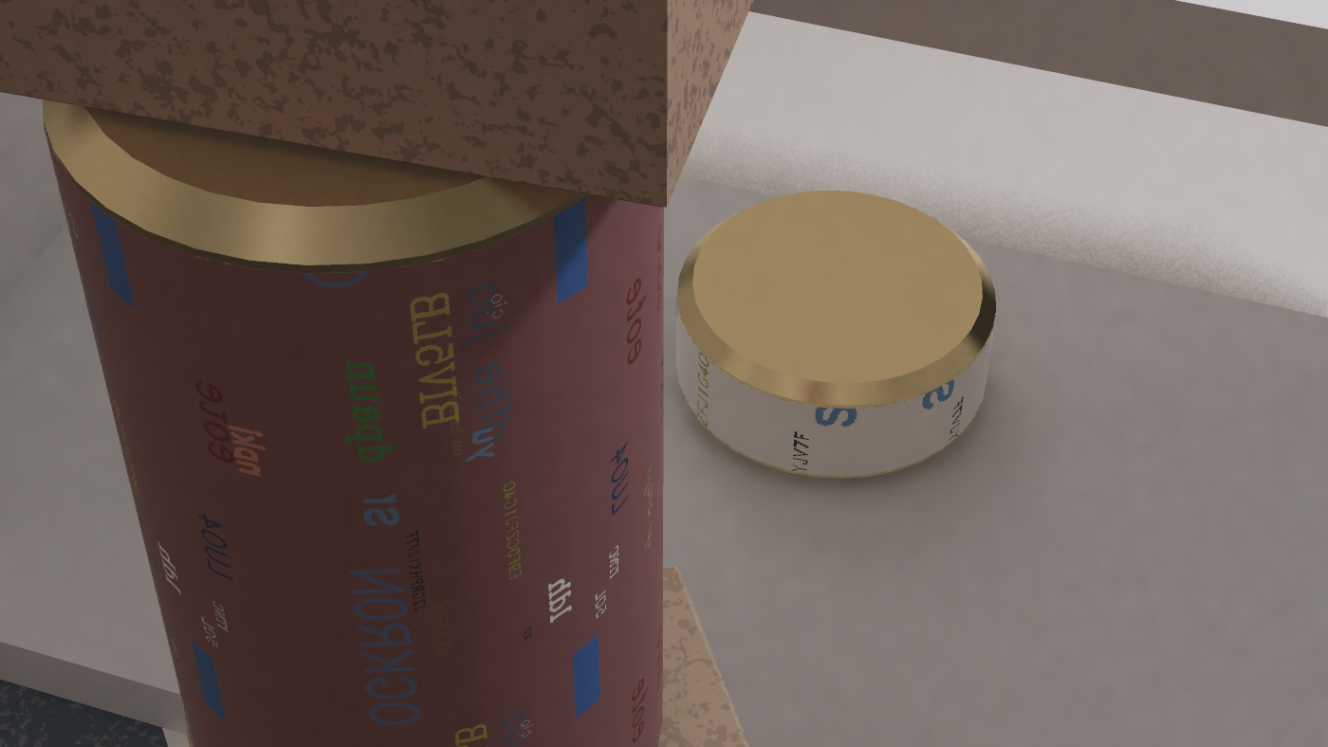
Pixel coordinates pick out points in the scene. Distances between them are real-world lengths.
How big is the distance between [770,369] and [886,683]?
0.085 m

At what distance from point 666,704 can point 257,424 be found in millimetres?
110

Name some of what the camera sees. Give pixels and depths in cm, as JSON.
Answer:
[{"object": "can", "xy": [834, 334], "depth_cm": 57.7}]

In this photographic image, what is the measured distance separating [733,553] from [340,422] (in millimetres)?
346

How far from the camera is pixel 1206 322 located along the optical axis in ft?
2.073

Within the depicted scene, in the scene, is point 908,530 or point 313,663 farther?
point 908,530

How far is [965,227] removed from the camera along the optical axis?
2.255ft

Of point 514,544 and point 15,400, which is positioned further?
point 15,400

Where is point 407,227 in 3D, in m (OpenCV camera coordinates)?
(-0.025, -0.014, 0.216)

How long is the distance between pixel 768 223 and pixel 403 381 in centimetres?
38.9

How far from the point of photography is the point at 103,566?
0.566 m

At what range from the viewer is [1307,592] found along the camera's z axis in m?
0.560

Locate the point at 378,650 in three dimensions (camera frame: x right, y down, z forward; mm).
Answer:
(-33, 32, 256)

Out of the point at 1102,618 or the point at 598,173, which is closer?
the point at 598,173

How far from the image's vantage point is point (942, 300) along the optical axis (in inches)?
23.09

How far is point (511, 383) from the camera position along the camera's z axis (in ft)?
0.763

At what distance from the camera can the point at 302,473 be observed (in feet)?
0.773

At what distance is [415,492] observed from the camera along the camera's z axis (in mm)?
238
